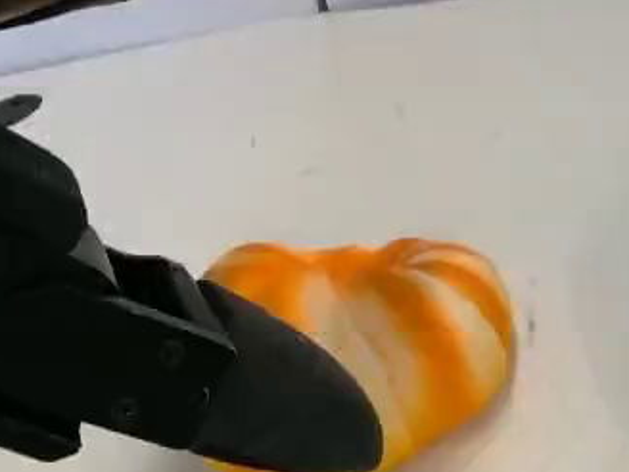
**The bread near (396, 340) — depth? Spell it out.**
twenty-two centimetres

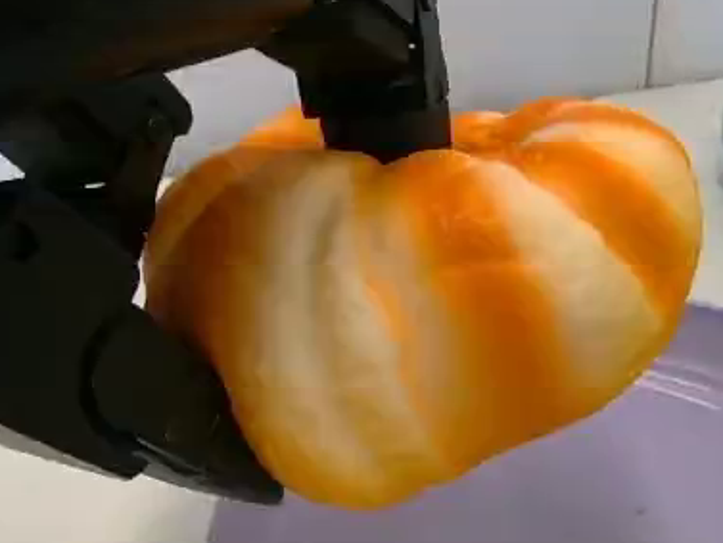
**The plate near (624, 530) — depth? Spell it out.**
twenty-two centimetres

